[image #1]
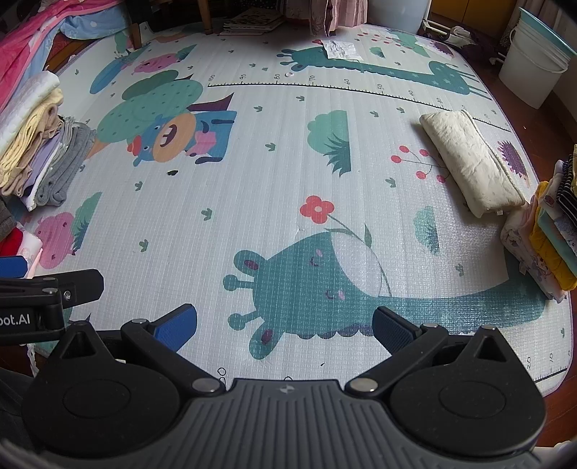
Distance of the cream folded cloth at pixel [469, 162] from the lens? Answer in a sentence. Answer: The camera is separated from the cream folded cloth at pixel [469, 162] by 474 millimeters.
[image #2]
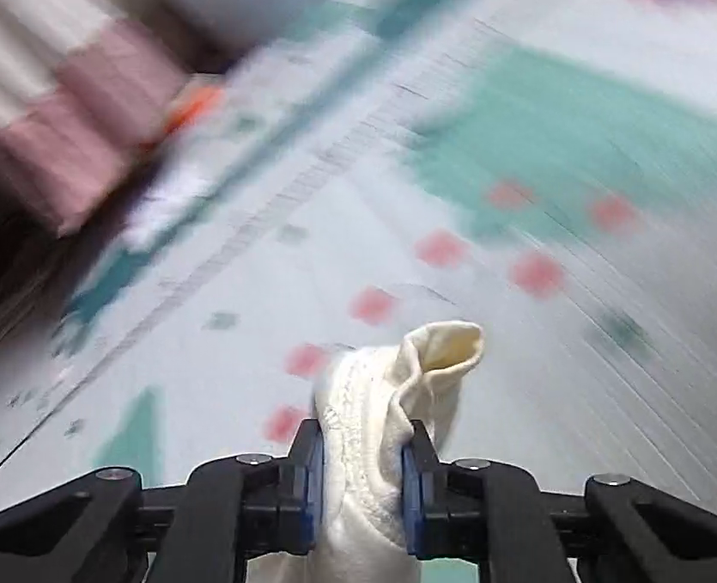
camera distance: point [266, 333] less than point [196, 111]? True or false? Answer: True
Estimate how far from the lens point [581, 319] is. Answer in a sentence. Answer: Along the camera's viewing axis, point [581, 319] is 258 millimeters out.
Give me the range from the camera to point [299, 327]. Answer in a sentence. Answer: Relative to the camera, point [299, 327] sits at a depth of 397 millimeters.
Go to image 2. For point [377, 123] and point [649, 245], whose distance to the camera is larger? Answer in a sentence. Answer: Comparing point [649, 245] and point [377, 123], the more distant object is point [377, 123].
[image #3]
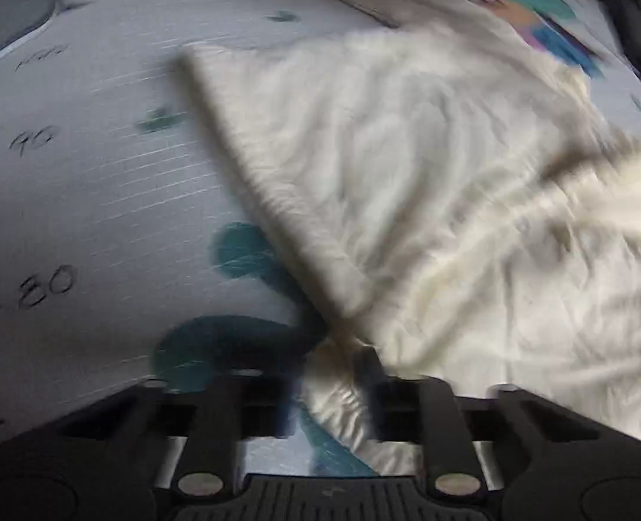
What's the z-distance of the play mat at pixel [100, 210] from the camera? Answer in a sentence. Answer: The depth of the play mat at pixel [100, 210] is 192 millimeters.
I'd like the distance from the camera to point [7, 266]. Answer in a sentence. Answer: Measured from the camera, point [7, 266] is 166 millimeters away.
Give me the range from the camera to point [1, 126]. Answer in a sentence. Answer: Point [1, 126] sits 214 millimeters from the camera.
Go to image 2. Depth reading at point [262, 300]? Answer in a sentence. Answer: The camera sees point [262, 300] at a depth of 458 millimeters.
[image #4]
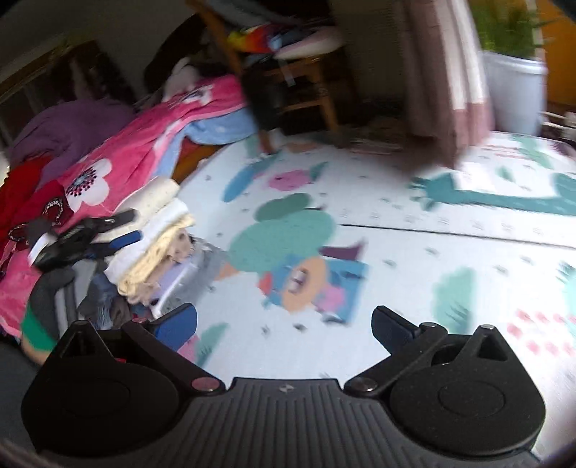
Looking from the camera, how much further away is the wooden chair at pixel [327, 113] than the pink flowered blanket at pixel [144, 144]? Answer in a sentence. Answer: The additional distance from the camera to the wooden chair at pixel [327, 113], beyond the pink flowered blanket at pixel [144, 144], is 262 millimeters.
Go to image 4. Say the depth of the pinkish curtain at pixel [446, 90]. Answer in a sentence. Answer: The camera's distance to the pinkish curtain at pixel [446, 90] comes out to 525 millimeters.
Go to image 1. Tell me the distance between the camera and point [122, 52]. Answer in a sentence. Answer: The camera is separated from point [122, 52] by 824 millimeters.
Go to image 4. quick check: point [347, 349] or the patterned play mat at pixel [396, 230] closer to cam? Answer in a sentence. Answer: Between the patterned play mat at pixel [396, 230] and point [347, 349], the nearer to the camera turns out to be point [347, 349].
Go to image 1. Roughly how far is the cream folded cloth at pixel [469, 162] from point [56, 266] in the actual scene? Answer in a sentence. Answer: The cream folded cloth at pixel [469, 162] and point [56, 266] are 960 millimeters apart.
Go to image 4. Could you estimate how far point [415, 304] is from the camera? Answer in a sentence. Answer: The estimated depth of point [415, 304] from the camera is 546 millimeters.
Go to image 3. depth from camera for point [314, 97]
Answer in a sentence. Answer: Point [314, 97] has a depth from the camera of 261 millimeters.
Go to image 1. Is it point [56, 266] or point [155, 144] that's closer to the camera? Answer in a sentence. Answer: Looking at point [56, 266] and point [155, 144], what sits nearer the lens is point [56, 266].
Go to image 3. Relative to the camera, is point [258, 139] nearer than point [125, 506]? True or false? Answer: False
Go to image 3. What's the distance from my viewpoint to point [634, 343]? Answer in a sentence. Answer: The image puts point [634, 343] at a depth of 193 millimeters.
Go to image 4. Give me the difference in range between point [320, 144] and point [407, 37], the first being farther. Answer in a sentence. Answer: Point [320, 144] sits deeper in the scene than point [407, 37], by 634 millimeters.
